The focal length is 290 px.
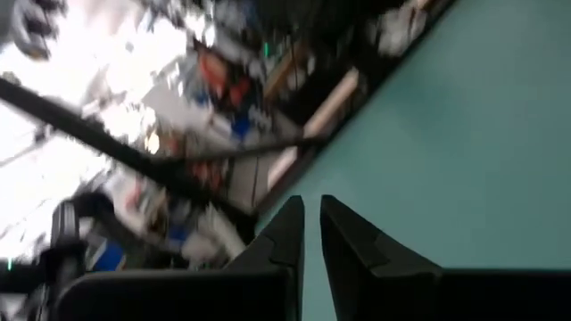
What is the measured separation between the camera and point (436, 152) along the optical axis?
28.1cm

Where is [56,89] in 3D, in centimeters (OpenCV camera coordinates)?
(-242.6, -74.7, 306.0)

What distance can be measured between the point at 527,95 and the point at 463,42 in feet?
0.468

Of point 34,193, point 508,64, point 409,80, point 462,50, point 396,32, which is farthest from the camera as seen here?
point 34,193

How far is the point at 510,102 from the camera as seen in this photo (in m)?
0.238

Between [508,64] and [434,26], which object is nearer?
[508,64]

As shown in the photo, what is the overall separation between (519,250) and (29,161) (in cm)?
371.8

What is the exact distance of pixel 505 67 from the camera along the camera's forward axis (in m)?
0.264

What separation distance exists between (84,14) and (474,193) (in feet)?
12.549

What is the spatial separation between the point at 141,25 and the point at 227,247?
3242mm

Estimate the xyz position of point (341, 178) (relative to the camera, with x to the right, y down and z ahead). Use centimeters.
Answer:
(8.1, 2.7, 41.6)

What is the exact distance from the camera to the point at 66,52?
300.2 cm

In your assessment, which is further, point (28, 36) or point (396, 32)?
point (28, 36)

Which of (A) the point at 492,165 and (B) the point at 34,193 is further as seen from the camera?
(B) the point at 34,193

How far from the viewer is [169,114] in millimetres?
3231

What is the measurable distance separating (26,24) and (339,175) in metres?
3.888

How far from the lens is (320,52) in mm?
444

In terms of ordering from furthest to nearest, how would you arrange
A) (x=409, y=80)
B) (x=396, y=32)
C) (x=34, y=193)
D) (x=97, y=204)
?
(x=34, y=193)
(x=97, y=204)
(x=396, y=32)
(x=409, y=80)

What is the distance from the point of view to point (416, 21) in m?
0.439

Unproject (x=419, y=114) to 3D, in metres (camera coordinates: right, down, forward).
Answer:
(0.157, -0.052, 0.336)

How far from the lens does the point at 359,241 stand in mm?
69

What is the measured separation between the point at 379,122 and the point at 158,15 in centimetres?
325.5

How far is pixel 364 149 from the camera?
1.324ft
